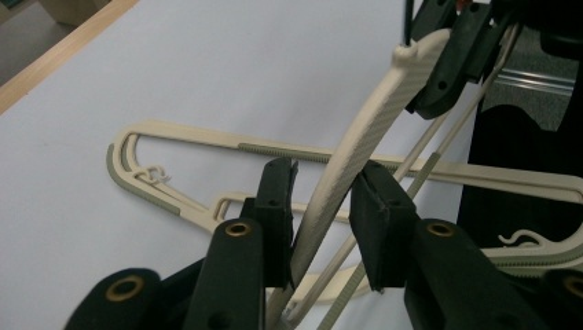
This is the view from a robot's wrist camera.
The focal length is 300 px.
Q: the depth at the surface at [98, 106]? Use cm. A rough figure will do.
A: 34cm.
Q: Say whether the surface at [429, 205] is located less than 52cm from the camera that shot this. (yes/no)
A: Yes.
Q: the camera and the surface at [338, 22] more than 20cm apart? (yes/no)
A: Yes.
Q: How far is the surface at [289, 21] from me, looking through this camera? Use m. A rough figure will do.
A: 0.39m.
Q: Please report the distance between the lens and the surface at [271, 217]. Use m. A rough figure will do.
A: 0.08m.
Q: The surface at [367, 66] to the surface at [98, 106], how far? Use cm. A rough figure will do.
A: 31cm.
